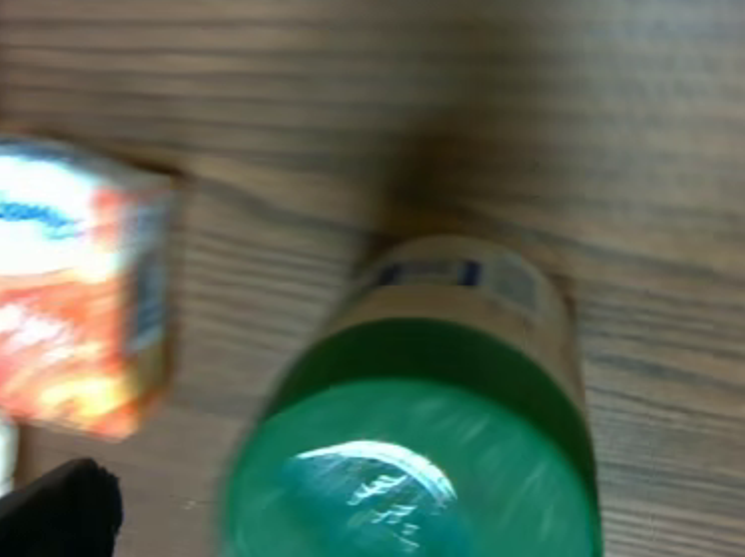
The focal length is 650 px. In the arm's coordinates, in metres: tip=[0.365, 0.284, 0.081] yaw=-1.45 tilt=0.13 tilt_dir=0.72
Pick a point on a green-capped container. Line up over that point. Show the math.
Green-capped container: pixel (410, 508)
Spot straight below the gripper: (452, 483)
Error right in the image ≈ -0.006 m
Error up in the image ≈ -0.004 m
Image right, in the arm's axes = (cos(yaw), sin(yaw)) = (cos(-1.45), sin(-1.45)) = (0.121, -0.993)
Image up, in the arm's axes = (-sin(yaw), cos(yaw)) = (0.993, 0.121)
Move = error right · image right + error up · image up = -0.006 · (0.121, -0.993) + (-0.004) · (0.993, 0.121) = (-0.005, 0.005) m
Target = tip + move = (0.365, 0.284) + (-0.005, 0.005) = (0.360, 0.289) m
Distance to move = √((-0.005)² + 0.005²) = 0.007 m
Lined up to begin with (within 0.02 m)? 0.007 < 0.02, so yes
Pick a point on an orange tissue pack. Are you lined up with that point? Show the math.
Orange tissue pack: pixel (42, 214)
Spot straight below the gripper: (452, 483)
Error right in the image ≈ -0.103 m
Error up in the image ≈ 0.024 m
Image right, in the arm's axes = (cos(yaw), sin(yaw)) = (cos(-1.45), sin(-1.45)) = (0.121, -0.993)
Image up, in the arm's axes = (-sin(yaw), cos(yaw)) = (0.993, 0.121)
Move = error right · image right + error up · image up = -0.103 · (0.121, -0.993) + 0.024 · (0.993, 0.121) = (0.011, 0.105) m
Target = tip + move = (0.365, 0.284) + (0.011, 0.105) = (0.376, 0.389) m
Distance to move = √(0.011² + 0.105²) = 0.106 m
Lined up (within 0.02 m)? 0.106 ≥ 0.02, so no
